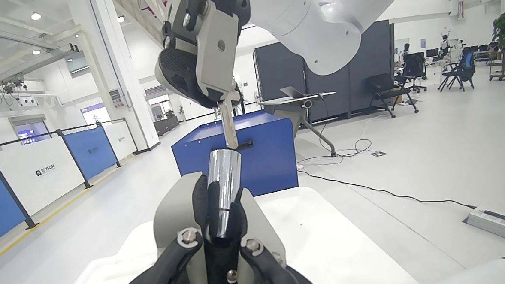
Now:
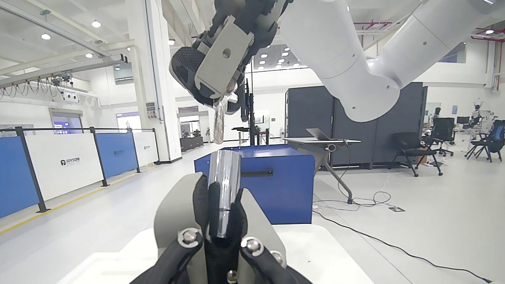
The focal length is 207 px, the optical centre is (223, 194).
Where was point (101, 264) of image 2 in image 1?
[101, 270]
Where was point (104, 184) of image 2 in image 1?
[87, 186]
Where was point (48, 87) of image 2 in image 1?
[1, 96]
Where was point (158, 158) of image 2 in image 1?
[136, 148]
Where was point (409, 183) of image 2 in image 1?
[387, 125]
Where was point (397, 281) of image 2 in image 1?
[387, 222]
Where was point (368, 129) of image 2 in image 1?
[341, 78]
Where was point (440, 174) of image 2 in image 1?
[416, 111]
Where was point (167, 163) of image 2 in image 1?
[147, 151]
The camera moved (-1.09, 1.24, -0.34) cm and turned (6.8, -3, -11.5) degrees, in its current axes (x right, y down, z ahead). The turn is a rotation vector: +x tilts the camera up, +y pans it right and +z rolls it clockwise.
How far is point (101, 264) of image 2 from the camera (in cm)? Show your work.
Match in image 1: (101, 270)
Lens distortion: small
Corrected for the turn = (101, 270) rotated by (-6.8, 3, 11.5) degrees = (95, 270)
Parallax in x = 95 - 101 = -6 px, too small to triangulate
Estimated depth ~ 45.2 cm
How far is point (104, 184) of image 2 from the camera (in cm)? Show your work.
Match in image 1: (87, 186)
Lens distortion: small
Corrected for the turn = (87, 186) rotated by (-6.8, 3, 11.5) degrees = (104, 185)
Parallax in y = 185 - 184 = 1 px, too small to triangulate
Estimated depth ~ 410.5 cm
